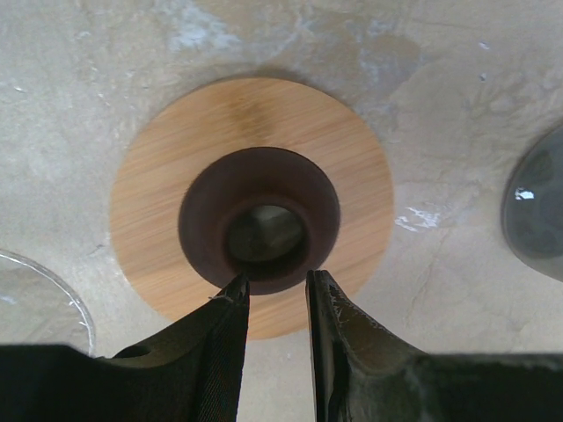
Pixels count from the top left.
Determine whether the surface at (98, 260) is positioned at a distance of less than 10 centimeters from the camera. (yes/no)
no
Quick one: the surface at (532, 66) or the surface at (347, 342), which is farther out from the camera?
the surface at (532, 66)
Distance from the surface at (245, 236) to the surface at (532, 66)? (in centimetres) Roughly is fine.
around 15 centimeters
